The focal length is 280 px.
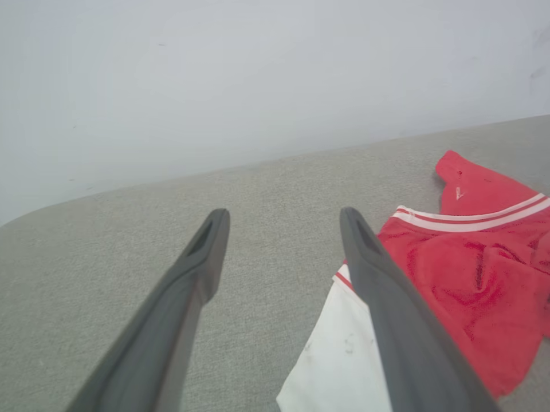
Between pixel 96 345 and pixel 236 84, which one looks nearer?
pixel 96 345

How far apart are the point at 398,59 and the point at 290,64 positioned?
0.754ft

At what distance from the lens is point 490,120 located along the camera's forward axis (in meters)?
0.680

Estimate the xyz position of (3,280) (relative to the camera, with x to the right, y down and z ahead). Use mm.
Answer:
(-302, 83, 319)

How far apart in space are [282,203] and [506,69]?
2.213 ft

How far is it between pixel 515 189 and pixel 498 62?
49.7 cm

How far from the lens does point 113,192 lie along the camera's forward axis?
447 millimetres

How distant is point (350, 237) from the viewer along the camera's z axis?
92 millimetres

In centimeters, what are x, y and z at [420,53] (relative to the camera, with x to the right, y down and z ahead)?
(30.7, -32.2, 55.0)

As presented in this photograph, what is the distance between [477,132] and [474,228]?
0.293m

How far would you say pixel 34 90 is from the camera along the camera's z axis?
1.630ft

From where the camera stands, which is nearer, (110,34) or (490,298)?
(490,298)

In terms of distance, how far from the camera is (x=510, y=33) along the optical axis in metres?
0.547

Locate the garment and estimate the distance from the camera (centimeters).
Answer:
(474, 269), 21.9 centimeters

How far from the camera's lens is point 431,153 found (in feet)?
1.346

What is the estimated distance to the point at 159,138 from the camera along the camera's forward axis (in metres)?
0.587

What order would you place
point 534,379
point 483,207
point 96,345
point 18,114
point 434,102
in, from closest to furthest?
point 534,379, point 96,345, point 483,207, point 18,114, point 434,102

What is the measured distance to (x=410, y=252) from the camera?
0.254m
